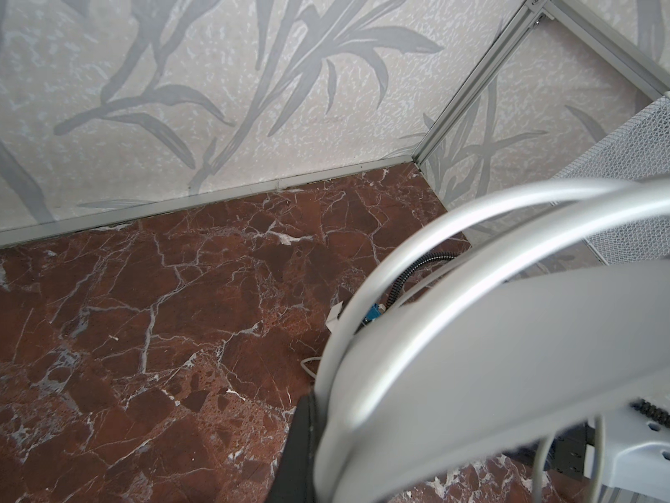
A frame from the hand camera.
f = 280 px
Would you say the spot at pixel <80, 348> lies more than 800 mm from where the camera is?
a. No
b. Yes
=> a
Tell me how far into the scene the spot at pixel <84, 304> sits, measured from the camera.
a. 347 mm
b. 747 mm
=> a
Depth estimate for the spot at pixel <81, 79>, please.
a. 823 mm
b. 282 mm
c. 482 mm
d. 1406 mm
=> b
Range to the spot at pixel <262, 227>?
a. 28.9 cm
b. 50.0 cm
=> b
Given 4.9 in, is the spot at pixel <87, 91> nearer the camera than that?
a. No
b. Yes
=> a
